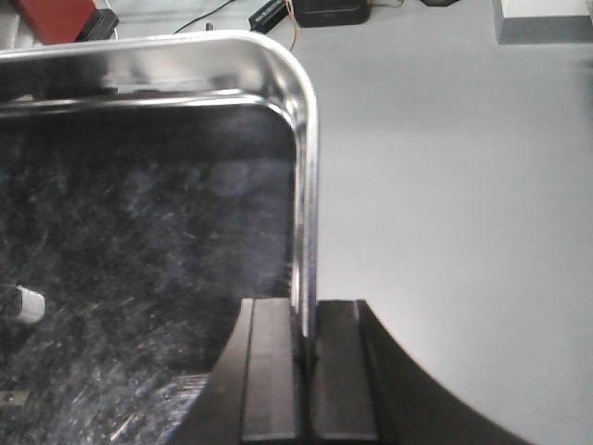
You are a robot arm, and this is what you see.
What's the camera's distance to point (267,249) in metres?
0.159

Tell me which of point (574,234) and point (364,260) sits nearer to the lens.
point (364,260)

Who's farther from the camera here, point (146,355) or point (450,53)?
point (450,53)

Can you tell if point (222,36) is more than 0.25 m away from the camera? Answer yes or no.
no

